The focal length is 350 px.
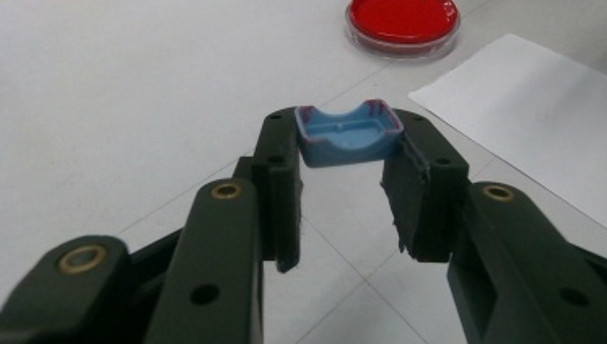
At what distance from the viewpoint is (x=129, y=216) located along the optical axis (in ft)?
0.573

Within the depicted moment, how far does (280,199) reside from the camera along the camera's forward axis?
7.8 cm

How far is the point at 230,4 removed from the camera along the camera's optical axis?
0.294 meters

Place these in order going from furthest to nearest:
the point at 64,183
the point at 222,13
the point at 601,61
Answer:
1. the point at 222,13
2. the point at 601,61
3. the point at 64,183

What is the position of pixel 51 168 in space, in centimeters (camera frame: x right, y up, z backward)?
(-13.6, 0.2, -19.6)

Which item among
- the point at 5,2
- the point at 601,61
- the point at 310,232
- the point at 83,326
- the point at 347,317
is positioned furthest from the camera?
the point at 5,2

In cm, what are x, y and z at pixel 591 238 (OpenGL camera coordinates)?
(12.9, -3.0, -15.1)

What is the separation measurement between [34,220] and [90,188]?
0.090 ft

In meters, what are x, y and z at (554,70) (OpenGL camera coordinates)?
(0.162, 0.065, -0.220)

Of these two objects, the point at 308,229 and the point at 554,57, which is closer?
the point at 308,229

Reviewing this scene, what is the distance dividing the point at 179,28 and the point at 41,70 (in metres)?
0.098

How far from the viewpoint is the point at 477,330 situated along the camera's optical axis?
6.9 centimetres

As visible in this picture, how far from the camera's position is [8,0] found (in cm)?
31.7

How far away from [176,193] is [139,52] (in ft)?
0.443

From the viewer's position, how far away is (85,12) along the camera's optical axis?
29.8 centimetres

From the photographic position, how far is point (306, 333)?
0.447 feet

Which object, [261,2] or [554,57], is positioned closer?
[554,57]

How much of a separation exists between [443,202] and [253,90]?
0.568 ft

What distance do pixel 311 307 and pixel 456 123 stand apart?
0.427 ft

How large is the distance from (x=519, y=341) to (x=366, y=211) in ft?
0.380

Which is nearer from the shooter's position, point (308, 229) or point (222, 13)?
point (308, 229)

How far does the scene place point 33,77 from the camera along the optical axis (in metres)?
0.247

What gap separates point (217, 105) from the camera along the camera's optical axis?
0.219 meters
